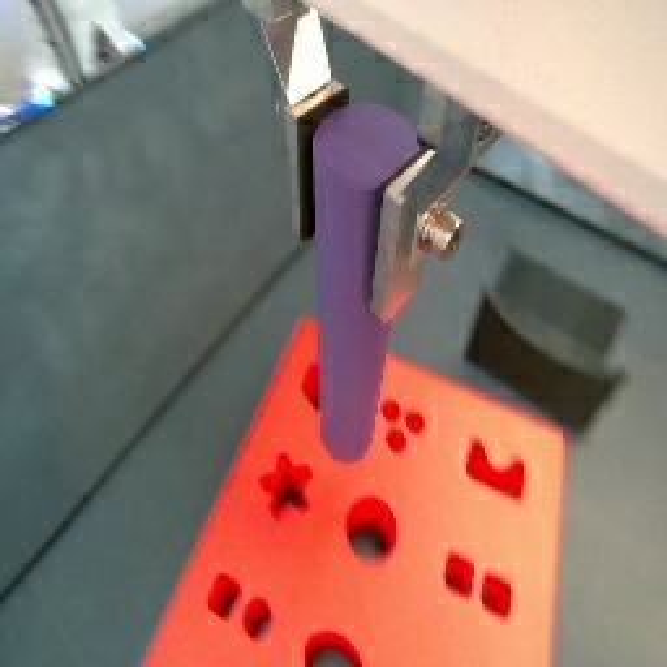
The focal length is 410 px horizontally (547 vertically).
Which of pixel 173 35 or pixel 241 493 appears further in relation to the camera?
pixel 173 35

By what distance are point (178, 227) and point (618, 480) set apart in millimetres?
440

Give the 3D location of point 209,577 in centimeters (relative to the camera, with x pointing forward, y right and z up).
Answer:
(27.4, -7.8, -12.2)

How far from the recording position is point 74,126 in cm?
35.2

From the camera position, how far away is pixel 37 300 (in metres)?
0.333

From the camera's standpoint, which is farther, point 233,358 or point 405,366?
point 233,358

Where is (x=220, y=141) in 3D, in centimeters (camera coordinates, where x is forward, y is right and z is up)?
(43.0, -11.1, 15.4)

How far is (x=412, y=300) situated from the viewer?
452 millimetres

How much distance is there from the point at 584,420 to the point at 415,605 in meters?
0.211

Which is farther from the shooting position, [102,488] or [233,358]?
[233,358]

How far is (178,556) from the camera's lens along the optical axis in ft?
1.078

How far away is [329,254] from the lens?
14.9 cm

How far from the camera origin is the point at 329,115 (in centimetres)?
13.2

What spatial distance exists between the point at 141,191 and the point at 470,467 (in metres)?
0.348

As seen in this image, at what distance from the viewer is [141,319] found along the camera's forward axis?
381mm

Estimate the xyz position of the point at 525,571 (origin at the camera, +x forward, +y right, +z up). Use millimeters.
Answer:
(272, 134, -119)

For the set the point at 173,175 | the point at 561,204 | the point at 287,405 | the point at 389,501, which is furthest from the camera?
the point at 561,204

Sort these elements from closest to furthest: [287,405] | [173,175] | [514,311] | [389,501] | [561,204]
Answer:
[389,501] → [287,405] → [173,175] → [514,311] → [561,204]

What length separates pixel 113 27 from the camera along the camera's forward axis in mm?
527

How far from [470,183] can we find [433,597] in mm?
420

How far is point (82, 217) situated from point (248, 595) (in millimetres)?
276

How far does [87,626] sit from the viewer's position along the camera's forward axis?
30.5cm

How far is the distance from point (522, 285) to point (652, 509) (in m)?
0.189
